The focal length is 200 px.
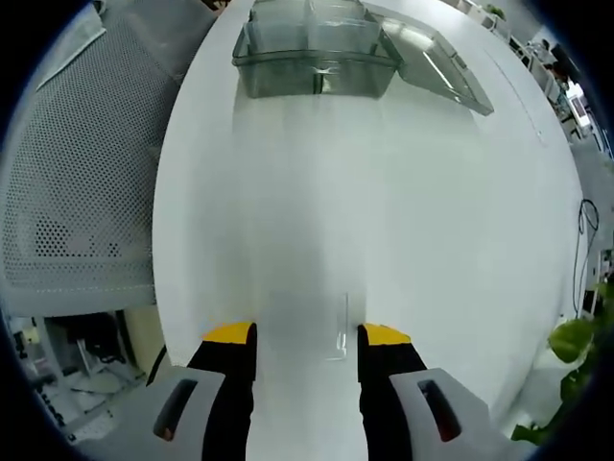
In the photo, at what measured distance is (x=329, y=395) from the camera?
112 millimetres

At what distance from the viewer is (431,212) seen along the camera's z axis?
0.408ft

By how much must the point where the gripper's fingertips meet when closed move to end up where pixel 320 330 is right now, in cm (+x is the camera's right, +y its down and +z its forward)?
(0.4, -0.2, -0.9)

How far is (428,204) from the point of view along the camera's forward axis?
0.410 ft

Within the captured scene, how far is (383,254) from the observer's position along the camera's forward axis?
0.121m

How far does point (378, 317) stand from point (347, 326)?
0.021 metres

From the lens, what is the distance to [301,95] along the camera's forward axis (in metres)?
0.132

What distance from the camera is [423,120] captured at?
0.132 metres

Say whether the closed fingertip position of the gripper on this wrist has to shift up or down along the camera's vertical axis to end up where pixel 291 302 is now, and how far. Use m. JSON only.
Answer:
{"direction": "up", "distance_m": 0.021}

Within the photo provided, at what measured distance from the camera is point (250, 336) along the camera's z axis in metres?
0.089

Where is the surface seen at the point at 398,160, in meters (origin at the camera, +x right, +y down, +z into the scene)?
(0.064, -0.053, 0.127)

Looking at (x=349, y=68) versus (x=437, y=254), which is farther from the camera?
(x=437, y=254)

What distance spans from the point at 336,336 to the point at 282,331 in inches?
1.34

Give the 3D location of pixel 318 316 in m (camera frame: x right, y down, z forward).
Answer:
(0.006, 0.050, 0.118)

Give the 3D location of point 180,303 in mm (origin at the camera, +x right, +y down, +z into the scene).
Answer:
(-89, 48, 117)

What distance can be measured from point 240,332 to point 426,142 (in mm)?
182

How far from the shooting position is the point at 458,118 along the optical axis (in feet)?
0.439

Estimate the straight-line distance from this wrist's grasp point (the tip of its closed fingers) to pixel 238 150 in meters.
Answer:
0.132

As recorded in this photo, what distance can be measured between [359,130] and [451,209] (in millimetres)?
91

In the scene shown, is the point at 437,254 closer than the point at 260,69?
No

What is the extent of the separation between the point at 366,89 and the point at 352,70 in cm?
2.6

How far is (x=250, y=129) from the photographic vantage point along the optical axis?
0.129 metres

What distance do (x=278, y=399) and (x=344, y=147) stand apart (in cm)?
18.5

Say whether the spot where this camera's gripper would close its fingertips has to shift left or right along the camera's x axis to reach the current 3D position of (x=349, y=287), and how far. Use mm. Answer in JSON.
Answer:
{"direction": "right", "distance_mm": 21}
